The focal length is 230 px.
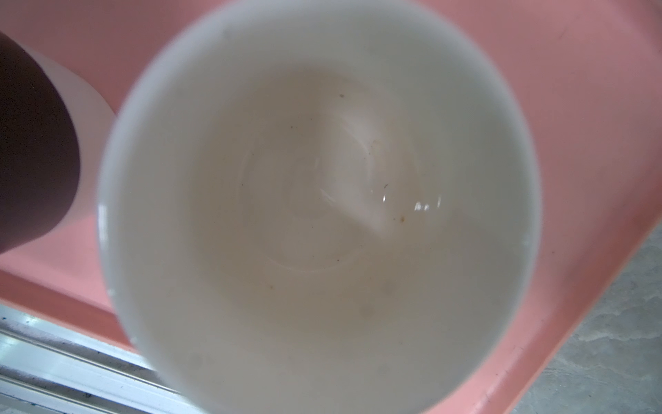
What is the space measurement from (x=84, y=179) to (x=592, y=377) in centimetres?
34.2

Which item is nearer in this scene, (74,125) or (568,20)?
(74,125)

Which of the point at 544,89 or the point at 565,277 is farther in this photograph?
the point at 565,277

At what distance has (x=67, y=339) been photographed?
13.8 centimetres

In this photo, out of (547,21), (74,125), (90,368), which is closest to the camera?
(74,125)

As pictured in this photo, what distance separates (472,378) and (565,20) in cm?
20.6

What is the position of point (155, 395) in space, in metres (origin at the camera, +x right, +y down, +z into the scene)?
(-0.106, 0.105, 0.151)

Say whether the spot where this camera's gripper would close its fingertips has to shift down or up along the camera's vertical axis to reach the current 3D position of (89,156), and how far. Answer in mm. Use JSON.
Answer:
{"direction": "up", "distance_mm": 76}

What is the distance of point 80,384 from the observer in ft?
0.476

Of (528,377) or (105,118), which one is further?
(528,377)

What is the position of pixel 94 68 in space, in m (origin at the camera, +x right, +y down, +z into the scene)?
(-0.104, -0.068, 0.108)

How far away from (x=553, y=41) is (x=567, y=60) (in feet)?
0.042

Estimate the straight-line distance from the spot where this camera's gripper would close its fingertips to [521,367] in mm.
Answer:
164

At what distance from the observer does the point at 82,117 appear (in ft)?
0.301

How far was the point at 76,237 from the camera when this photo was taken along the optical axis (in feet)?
0.406

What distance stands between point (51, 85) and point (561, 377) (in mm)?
336

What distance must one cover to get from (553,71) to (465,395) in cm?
19.9

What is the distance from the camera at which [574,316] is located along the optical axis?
150 mm

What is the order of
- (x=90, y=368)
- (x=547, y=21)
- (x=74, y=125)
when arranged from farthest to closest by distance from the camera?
(x=90, y=368)
(x=547, y=21)
(x=74, y=125)

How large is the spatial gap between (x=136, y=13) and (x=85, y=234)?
105 mm

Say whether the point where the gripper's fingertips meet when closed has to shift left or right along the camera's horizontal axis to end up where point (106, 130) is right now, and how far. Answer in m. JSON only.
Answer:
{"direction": "left", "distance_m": 0.094}

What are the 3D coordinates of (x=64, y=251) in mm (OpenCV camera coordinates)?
(-137, 14, 125)

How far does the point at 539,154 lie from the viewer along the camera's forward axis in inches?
5.25

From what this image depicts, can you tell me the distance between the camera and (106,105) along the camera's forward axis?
0.110m

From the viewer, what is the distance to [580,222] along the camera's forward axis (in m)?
0.145

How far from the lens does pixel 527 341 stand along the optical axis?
162 mm

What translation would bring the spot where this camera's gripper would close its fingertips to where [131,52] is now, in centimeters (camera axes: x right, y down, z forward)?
(-8.6, -12.5, 1.4)
